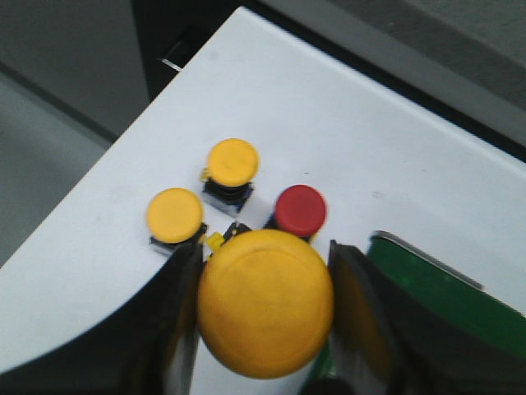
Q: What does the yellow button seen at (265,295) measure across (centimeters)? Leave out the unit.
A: 3.7
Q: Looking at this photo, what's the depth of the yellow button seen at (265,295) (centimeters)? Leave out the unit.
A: 10.6
